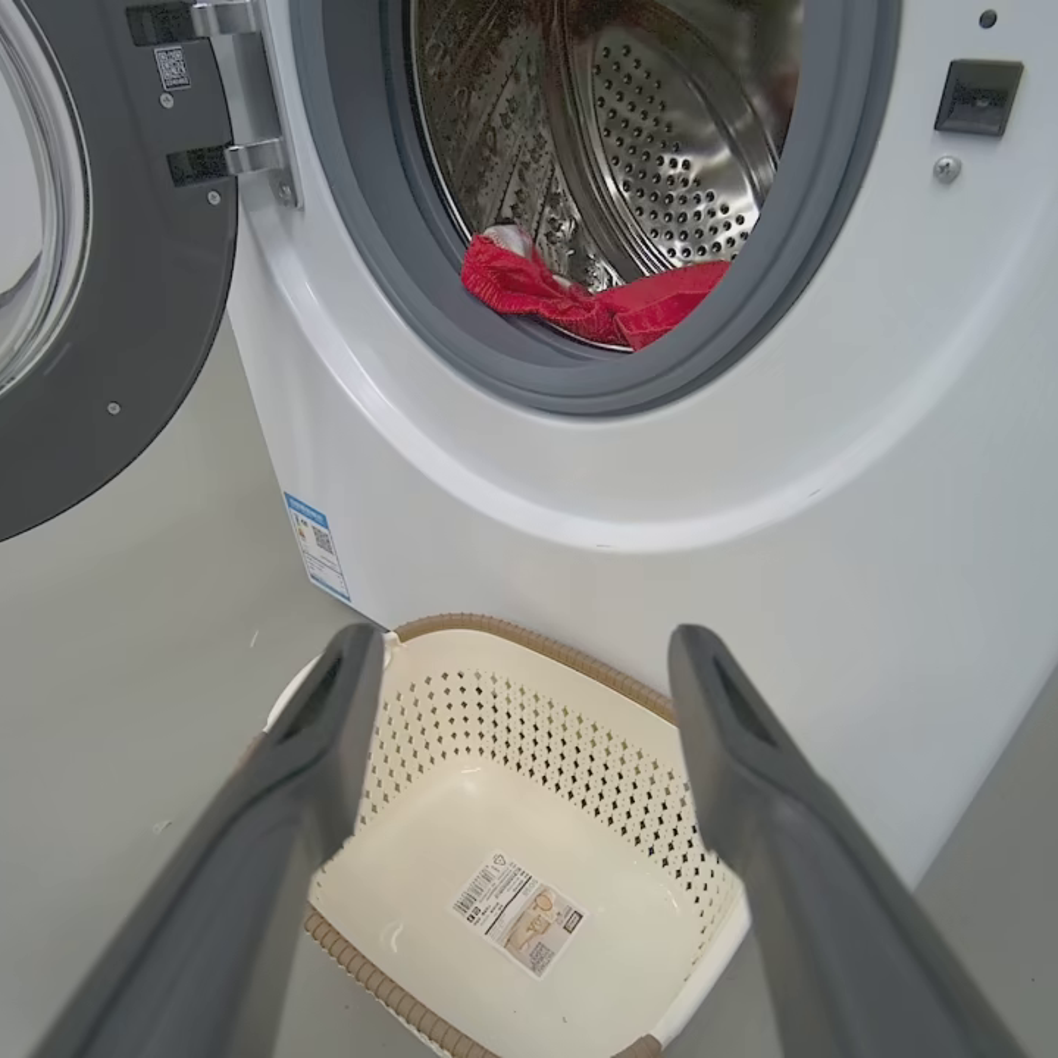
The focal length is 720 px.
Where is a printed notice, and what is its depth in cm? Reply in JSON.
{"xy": [512, 905], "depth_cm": 52.4}
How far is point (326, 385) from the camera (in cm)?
55.5
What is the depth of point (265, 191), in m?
0.502
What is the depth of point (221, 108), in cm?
44.3
